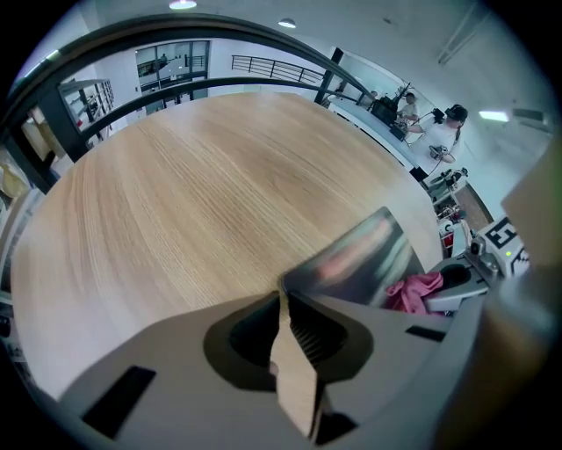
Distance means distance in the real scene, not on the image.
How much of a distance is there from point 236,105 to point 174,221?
32.3cm

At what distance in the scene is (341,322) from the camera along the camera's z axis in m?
0.051

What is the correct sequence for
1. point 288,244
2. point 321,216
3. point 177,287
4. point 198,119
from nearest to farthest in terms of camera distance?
point 177,287 < point 288,244 < point 321,216 < point 198,119

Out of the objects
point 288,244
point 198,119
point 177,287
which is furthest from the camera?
point 198,119

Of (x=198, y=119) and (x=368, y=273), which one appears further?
(x=198, y=119)

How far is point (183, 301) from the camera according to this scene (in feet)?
0.263

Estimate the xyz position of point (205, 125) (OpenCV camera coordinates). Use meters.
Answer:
(-0.134, -0.179, 0.183)

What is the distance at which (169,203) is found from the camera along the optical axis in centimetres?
11.0

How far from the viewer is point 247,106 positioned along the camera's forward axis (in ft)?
0.842

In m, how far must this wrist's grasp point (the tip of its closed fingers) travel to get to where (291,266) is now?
0.018

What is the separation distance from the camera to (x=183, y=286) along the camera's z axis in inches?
3.34

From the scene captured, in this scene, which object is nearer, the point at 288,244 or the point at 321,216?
the point at 288,244

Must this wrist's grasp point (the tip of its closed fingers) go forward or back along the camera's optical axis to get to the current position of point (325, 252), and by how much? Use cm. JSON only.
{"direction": "forward", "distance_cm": 2.1}

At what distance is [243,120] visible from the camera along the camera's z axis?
8.50 inches

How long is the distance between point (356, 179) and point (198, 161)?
256mm

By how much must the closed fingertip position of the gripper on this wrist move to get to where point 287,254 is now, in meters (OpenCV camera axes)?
(-0.001, -0.027, 0.011)

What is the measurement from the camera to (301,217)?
5.67 inches

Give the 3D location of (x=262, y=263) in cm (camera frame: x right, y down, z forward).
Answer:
(-1.5, 3.2, 11.1)

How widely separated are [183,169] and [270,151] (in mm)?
124

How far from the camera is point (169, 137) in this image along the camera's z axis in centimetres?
15.0

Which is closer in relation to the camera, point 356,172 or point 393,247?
point 393,247

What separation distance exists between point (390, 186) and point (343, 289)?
0.289 meters

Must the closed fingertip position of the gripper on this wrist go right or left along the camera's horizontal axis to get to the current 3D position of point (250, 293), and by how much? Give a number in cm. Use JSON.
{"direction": "left", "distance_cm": 3.2}

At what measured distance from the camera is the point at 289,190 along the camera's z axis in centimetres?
15.8

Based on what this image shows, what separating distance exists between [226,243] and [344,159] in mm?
271

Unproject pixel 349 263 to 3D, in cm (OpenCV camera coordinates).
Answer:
(7.5, 4.1, 13.3)

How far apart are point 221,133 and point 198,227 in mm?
171
